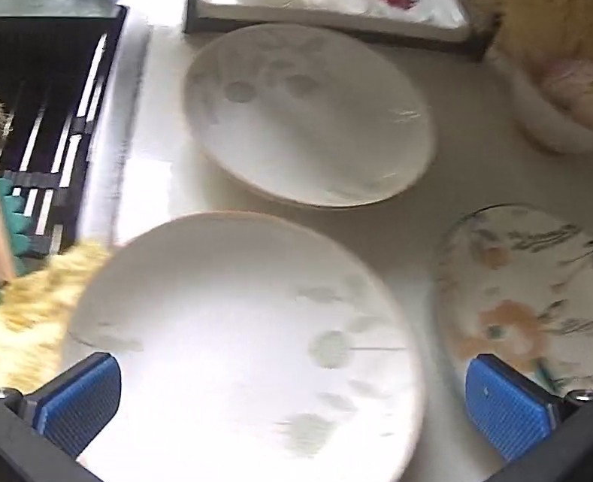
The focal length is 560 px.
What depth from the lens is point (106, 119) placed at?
394mm

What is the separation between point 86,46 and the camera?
18.50 inches

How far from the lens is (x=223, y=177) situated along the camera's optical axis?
0.38 m

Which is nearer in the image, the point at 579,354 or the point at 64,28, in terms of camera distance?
the point at 579,354

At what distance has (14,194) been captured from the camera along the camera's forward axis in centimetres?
43.6

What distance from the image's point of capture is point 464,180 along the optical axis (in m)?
0.43

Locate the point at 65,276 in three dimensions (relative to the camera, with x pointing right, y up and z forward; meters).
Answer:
(-0.140, -0.022, 0.321)

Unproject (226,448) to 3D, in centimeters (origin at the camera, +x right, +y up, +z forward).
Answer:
(-3.7, -10.9, 28.0)

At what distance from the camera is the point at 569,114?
16.03 inches

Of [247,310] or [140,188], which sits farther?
[140,188]

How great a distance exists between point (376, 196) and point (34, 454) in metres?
0.32

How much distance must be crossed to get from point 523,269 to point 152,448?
27.6 cm

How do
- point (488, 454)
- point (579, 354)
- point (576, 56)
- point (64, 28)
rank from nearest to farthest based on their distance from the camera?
point (488, 454) → point (579, 354) → point (576, 56) → point (64, 28)

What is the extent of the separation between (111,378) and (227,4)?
16.06 inches

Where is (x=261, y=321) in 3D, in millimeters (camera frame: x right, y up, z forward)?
(-20, -46, 323)

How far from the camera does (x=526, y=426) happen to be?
0.10 meters

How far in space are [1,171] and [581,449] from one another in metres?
0.49

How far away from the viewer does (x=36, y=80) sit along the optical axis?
492 millimetres

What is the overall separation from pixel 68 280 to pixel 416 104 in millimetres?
281

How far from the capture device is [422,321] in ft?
1.14

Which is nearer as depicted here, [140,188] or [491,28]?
[140,188]

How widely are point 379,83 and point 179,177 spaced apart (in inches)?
7.04

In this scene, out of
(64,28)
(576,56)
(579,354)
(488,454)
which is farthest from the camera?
(64,28)
